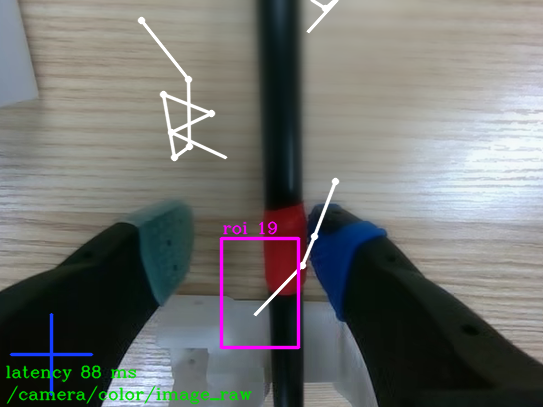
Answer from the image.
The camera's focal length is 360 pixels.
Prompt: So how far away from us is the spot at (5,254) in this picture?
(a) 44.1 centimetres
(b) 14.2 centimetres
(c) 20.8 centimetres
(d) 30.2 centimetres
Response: (b)

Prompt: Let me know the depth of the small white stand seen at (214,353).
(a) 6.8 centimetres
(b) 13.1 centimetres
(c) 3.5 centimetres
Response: (b)

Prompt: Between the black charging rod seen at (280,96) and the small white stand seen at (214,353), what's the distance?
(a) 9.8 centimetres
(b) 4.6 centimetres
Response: (a)

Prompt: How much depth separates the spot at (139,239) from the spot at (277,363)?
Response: 2.3 centimetres

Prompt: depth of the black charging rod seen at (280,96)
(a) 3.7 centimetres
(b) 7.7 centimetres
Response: (b)

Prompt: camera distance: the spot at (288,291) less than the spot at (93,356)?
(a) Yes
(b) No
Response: (b)

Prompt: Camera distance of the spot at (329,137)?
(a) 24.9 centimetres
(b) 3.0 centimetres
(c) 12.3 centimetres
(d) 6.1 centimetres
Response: (c)

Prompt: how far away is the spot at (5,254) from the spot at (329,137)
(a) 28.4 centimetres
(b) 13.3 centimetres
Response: (b)

